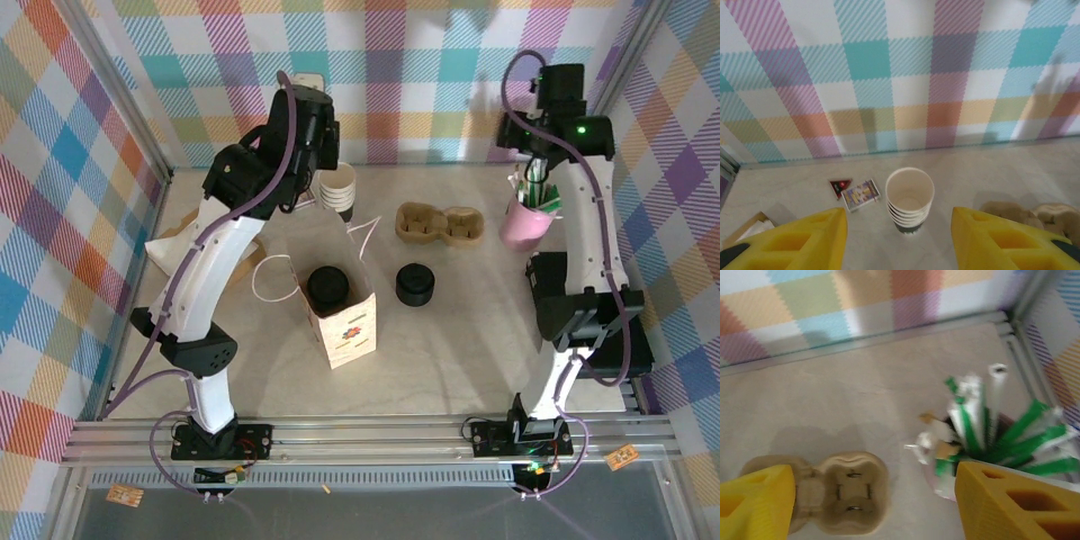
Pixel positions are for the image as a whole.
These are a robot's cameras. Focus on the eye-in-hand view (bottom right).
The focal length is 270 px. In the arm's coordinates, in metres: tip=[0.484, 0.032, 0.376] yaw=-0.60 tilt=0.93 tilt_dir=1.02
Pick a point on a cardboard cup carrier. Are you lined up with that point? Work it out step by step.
Cardboard cup carrier: pixel (849, 489)
Going straight down, the gripper lands at: (891, 503)
Offset right in the image ≈ -0.062 m
Offset up in the image ≈ 0.020 m
Image right, in the arm's axes = (cos(yaw), sin(yaw)) = (cos(-0.60), sin(-0.60)) = (0.825, -0.565)
Image up, in the arm's axes = (-sin(yaw), cos(yaw)) = (0.565, 0.825)
Move = offset right × image right + offset up × image up = -0.062 × (0.825, -0.565) + 0.020 × (0.565, 0.825) = (-0.040, 0.052) m
New position = tip + move = (0.484, 0.032) + (-0.040, 0.052) = (0.444, 0.084) m
Length of the move = √((-0.040)² + 0.052²) = 0.066 m
Lined up (within 0.02 m)? 0.066 ≥ 0.02, so no
